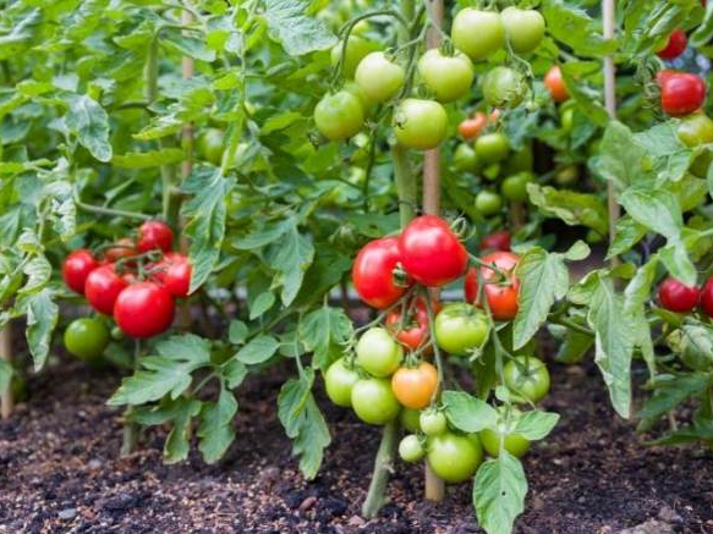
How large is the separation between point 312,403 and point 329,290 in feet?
0.65

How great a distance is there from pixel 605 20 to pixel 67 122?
94 cm

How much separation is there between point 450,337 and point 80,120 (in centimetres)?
68

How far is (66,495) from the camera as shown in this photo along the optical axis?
1.56 m

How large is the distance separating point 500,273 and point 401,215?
0.21 metres

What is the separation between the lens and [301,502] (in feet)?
4.78

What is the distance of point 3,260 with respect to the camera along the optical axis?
1429 millimetres

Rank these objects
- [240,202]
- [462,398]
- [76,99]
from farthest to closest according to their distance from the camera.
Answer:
[240,202] → [76,99] → [462,398]

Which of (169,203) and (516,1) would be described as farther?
(169,203)

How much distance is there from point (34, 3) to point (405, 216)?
0.70 metres

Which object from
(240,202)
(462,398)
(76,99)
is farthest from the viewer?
(240,202)

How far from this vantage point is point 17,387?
211 cm

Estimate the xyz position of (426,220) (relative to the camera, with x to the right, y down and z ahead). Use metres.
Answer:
(0.10, -0.06, 1.21)

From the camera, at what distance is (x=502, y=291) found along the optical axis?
4.05 feet

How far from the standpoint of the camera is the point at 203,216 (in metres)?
1.34

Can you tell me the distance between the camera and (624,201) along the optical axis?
1054 mm

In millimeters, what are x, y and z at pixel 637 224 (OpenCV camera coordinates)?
(366, -56, 1124)

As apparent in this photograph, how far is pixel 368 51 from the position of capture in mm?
1300

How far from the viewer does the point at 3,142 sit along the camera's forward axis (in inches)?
68.2

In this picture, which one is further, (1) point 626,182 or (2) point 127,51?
(2) point 127,51

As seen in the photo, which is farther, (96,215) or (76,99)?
(96,215)

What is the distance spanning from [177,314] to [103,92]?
0.54 metres

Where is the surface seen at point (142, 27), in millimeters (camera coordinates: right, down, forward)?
(-344, -386, 1409)
